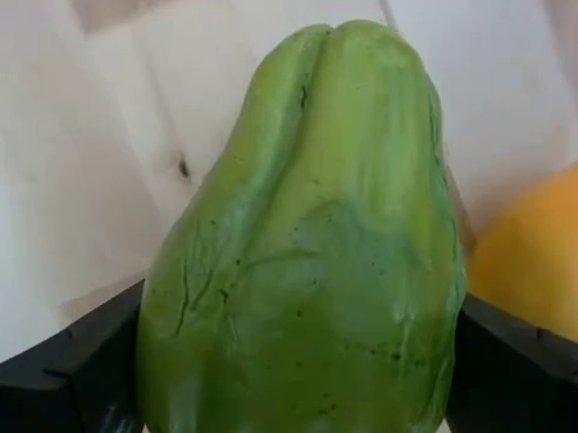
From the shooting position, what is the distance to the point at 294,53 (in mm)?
89

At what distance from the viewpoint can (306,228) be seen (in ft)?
0.233

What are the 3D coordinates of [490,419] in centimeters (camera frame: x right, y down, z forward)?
(3.6, 3.7, 7.7)

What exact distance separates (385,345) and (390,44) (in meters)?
0.058

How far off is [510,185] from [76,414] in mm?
134

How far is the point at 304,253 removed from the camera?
0.070 m

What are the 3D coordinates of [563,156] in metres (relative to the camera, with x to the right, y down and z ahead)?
(0.085, -0.019, 0.139)

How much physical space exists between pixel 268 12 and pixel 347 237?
0.291 ft

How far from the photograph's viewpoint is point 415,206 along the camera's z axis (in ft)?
0.255

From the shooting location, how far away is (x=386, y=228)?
74 mm

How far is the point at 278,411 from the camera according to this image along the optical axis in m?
0.067

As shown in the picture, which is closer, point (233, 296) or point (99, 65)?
point (233, 296)

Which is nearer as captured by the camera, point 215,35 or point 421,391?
point 421,391

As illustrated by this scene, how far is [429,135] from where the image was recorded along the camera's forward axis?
8.6cm

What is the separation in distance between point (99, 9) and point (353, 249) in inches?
4.39

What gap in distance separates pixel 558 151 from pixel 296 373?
0.388 ft

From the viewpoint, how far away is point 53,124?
12.5 cm

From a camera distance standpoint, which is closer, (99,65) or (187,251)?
(187,251)

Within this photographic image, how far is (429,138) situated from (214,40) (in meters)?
0.077

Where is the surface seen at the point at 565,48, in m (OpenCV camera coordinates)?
(0.084, -0.052, 0.136)

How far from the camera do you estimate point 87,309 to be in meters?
0.131
